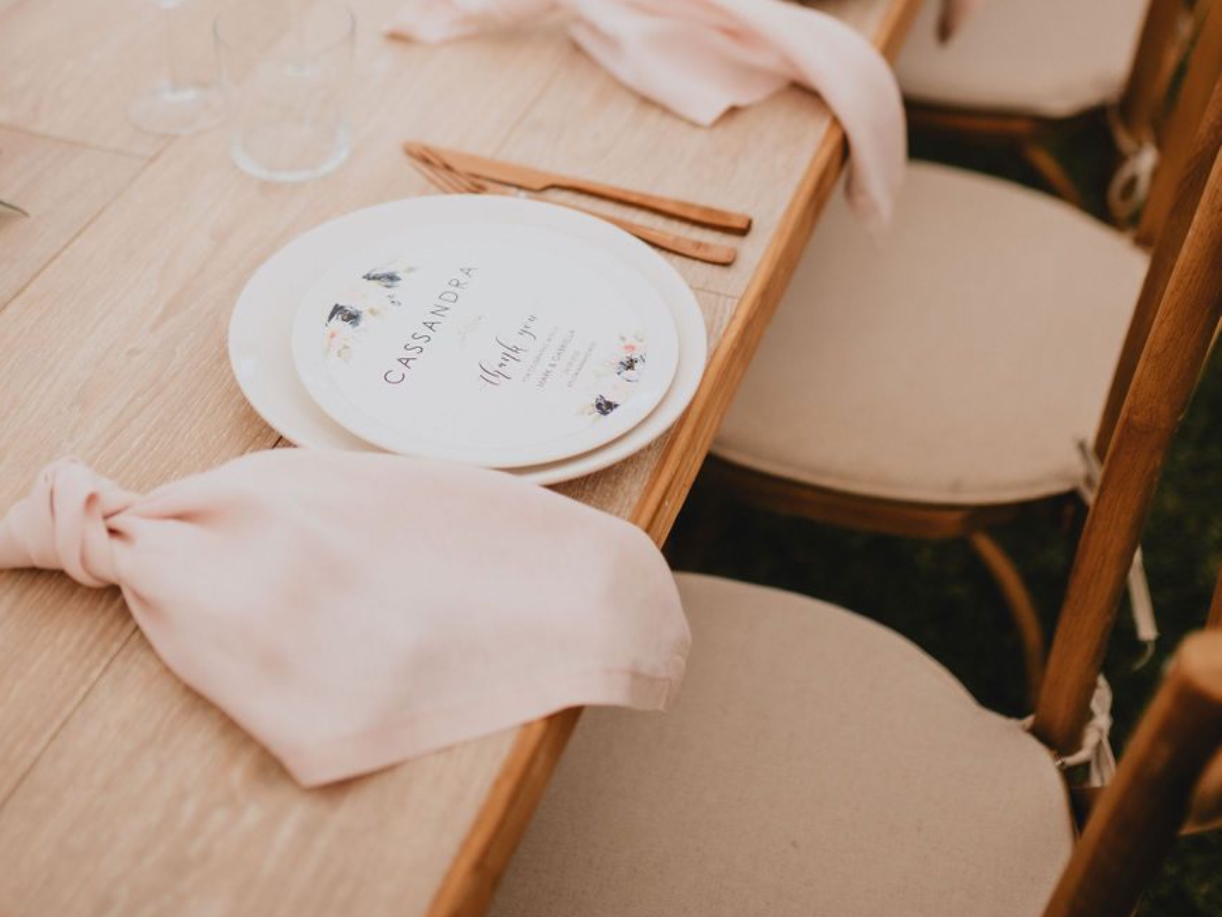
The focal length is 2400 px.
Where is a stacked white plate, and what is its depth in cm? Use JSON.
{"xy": [468, 337], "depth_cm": 129.0}
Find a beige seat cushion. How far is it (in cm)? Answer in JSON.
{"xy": [939, 345], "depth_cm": 177.3}
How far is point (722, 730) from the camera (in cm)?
144.6
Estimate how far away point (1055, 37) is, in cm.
220.4
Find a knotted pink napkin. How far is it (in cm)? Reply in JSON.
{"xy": [354, 592], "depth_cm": 113.6}
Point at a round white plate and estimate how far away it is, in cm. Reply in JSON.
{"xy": [431, 216], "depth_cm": 138.1}
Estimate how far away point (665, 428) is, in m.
1.24
